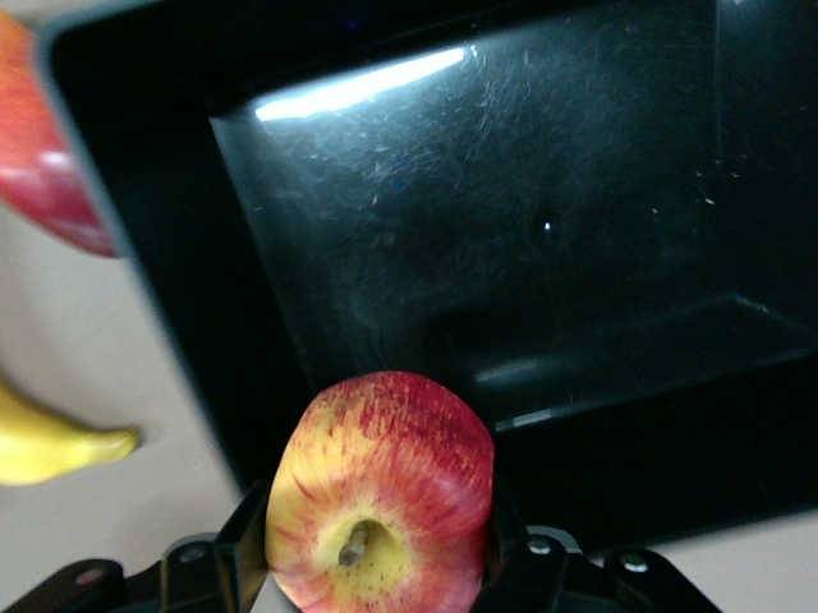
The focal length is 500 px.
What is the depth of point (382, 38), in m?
0.22
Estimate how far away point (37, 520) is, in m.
0.31
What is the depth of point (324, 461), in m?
0.12
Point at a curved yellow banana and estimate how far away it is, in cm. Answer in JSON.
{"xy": [44, 446], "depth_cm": 27.0}
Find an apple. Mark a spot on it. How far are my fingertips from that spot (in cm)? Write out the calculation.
Where the fingertips would meet: pixel (381, 499), depth: about 16.4 cm
Apple: pixel (378, 507), depth: about 11.9 cm
Forward = object depth - fingertip depth = 11.9 - 16.4 = -4.5 cm
Right of the fingertips: about 0.2 cm
Down from the fingertips: about -1.5 cm
Straight-line distance = sqrt(forward^2 + right^2 + down^2) = sqrt((-4.5)^2 + 0.2^2 + (-1.5)^2) = 4.7 cm
